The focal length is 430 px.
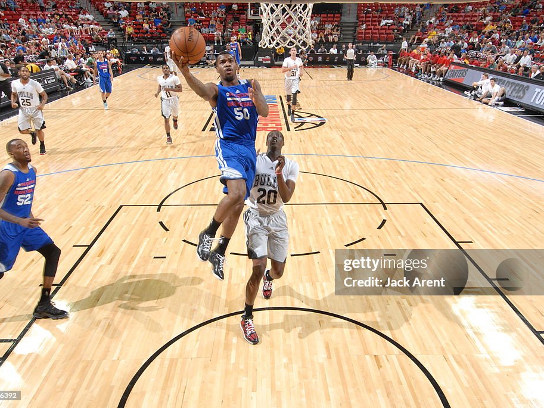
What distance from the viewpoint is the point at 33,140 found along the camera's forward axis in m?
9.74

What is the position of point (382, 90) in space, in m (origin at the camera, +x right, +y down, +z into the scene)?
(4.68, -4.80, 18.32)

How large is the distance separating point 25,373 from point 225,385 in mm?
1706

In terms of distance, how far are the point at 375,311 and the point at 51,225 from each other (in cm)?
477

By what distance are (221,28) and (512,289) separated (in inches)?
1121

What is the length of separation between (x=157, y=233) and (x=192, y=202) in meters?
1.13

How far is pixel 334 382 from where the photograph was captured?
3596 mm

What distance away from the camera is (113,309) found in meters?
4.57

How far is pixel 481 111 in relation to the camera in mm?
14222

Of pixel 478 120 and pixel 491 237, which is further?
pixel 478 120

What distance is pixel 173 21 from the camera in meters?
31.0

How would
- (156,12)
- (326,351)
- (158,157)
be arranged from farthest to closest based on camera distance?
(156,12)
(158,157)
(326,351)

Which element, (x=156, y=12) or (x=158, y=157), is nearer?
(x=158, y=157)

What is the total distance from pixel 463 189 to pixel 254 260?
5.32 m

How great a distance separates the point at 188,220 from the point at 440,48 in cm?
2196

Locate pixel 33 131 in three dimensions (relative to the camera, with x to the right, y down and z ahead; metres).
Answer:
(-5.34, -1.61, 9.73)

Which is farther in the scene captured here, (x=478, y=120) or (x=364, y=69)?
(x=364, y=69)

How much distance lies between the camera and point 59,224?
640 centimetres

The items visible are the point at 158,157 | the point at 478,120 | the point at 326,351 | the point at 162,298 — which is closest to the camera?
the point at 326,351

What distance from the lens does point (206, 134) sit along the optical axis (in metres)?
11.4

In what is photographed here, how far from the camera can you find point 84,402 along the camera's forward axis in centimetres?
340

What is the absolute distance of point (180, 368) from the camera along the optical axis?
12.3 ft

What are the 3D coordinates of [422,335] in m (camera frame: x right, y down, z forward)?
(1.45, 1.26, 4.15)
